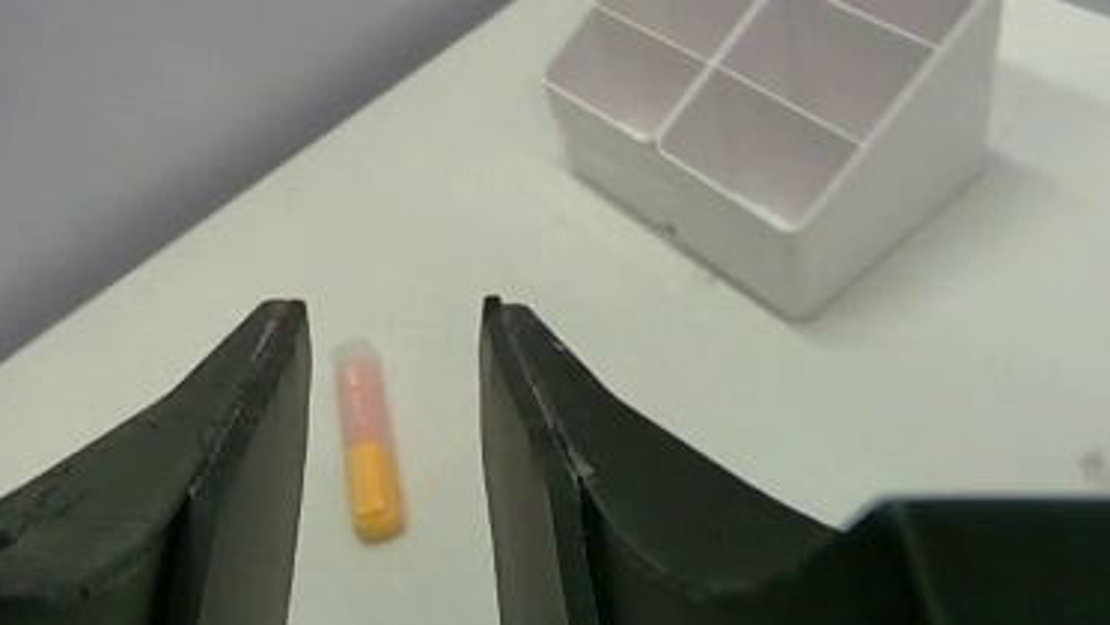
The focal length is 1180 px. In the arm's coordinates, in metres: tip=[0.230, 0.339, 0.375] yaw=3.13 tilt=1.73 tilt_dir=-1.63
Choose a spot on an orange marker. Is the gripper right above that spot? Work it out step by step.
Orange marker: pixel (376, 495)
Going straight down, the gripper lands: below the picture
Offset right in the picture ~ -0.119 m
Offset up in the picture ~ 0.231 m
Picture right, in the arm's axes = (cos(yaw), sin(yaw)) = (cos(3.13), sin(3.13)) = (-1.000, 0.012)
Picture up, in the arm's axes = (-sin(yaw), cos(yaw)) = (-0.012, -1.000)
Move = offset right * picture right + offset up * picture up = -0.119 * (-1.000, 0.012) + 0.231 * (-0.012, -1.000) = (0.116, -0.232) m
Target = tip + move = (0.230, 0.339) + (0.116, -0.232) = (0.346, 0.107) m
Distance to move = sqrt(0.116**2 + (-0.232)**2) = 0.259 m
Lined up (within 0.02 m)? 0.259 >= 0.02, so no
